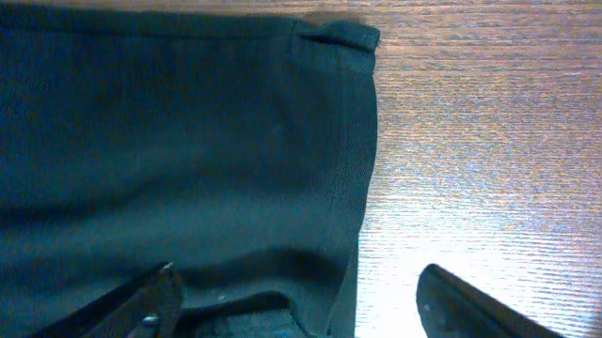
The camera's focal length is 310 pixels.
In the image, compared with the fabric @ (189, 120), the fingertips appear lower.
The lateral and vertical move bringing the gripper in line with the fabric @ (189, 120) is 59 millimeters left and 26 millimeters up.
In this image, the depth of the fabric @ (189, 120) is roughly 165 millimeters.
